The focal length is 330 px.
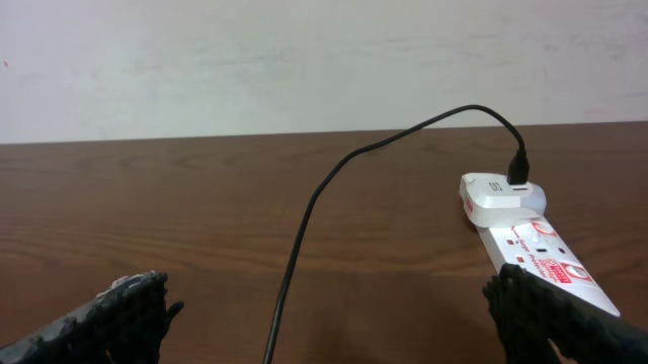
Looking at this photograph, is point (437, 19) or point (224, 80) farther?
point (224, 80)

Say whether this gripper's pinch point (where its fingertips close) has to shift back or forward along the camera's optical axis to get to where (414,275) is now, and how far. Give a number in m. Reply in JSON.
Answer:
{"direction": "forward", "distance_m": 0.219}

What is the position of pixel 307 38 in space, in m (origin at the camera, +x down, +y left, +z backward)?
(-0.238, 0.022, -0.549)

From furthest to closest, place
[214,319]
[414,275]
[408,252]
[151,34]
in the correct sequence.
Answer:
[151,34] > [408,252] > [414,275] > [214,319]

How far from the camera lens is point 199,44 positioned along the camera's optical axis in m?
0.571

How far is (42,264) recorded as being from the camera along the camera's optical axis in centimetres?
37.6

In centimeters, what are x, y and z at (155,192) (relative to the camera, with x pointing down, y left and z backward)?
(1.8, 24.8, -49.1)

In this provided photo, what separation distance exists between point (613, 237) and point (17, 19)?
94.2cm

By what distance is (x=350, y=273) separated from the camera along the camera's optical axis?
32.3 cm

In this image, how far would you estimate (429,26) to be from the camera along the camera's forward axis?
521 mm

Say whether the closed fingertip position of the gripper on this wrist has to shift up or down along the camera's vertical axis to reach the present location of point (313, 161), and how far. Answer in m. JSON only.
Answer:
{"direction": "up", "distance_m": 0.066}

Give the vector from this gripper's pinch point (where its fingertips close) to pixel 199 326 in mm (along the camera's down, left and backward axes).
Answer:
(94, 106, -193)

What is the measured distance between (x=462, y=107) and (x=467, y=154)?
11.4 centimetres

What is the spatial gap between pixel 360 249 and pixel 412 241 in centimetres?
5.7

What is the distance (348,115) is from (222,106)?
24.1 cm

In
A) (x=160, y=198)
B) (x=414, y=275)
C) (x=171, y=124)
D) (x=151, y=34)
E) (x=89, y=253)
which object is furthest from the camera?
(x=171, y=124)

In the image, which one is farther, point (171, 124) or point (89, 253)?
point (171, 124)

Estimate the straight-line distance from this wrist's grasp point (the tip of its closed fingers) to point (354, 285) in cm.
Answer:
22.7

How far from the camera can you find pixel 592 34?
19.76 inches

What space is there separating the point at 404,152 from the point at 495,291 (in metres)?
0.453

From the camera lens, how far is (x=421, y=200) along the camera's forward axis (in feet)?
1.358

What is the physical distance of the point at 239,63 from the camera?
58.0cm

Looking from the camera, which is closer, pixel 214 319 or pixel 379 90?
pixel 214 319

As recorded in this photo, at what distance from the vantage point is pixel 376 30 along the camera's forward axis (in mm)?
532

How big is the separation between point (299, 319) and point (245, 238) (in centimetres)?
13.1

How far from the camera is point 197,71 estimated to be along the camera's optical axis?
59.5 centimetres

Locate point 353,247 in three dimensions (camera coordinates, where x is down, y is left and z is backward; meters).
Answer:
(0.072, -0.036, -0.355)
